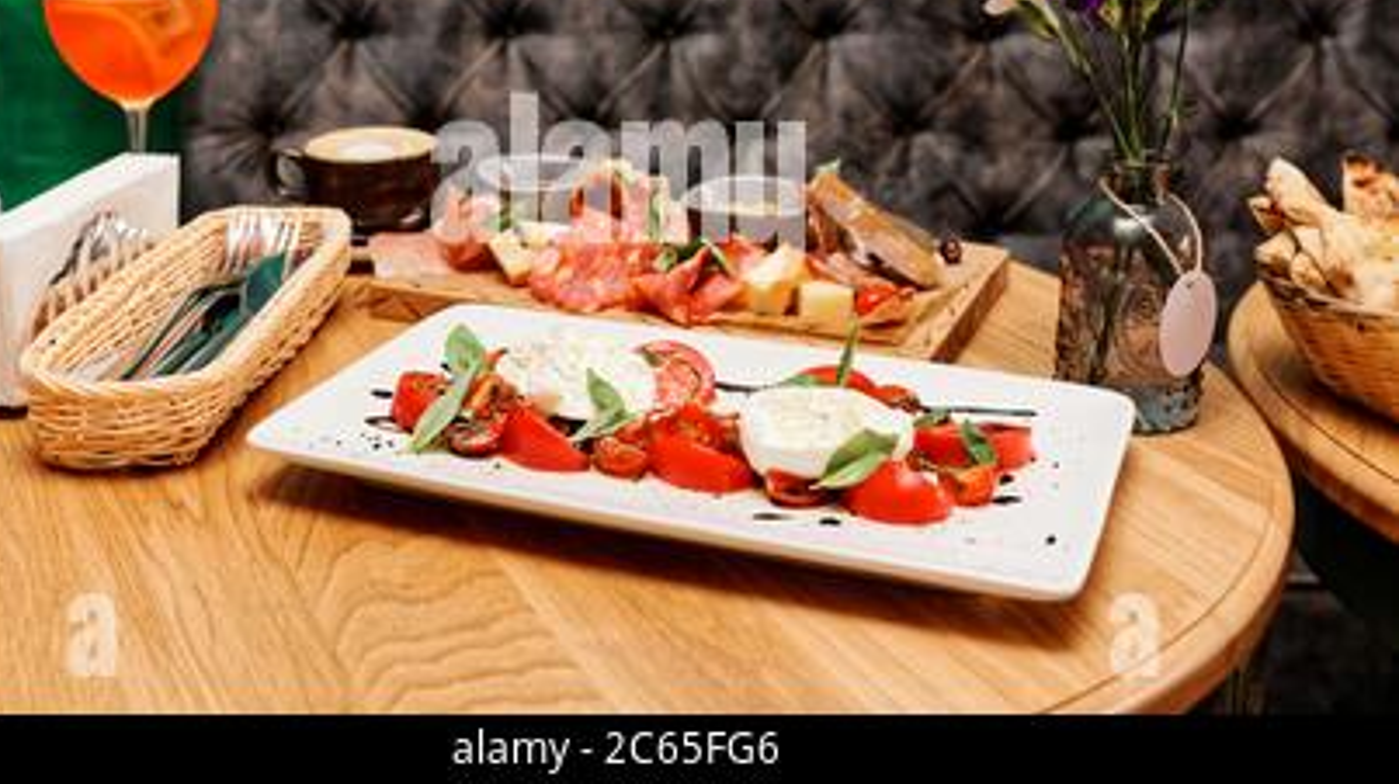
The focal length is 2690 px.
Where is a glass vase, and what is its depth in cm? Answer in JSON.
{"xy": [1126, 293], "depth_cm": 118.1}
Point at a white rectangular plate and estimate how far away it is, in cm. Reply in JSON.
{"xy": [751, 522], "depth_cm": 103.6}
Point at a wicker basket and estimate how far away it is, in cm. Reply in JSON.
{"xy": [175, 397], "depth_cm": 111.4}
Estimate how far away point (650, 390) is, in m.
1.129
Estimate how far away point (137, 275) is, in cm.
121.4
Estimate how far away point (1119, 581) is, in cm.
103.4
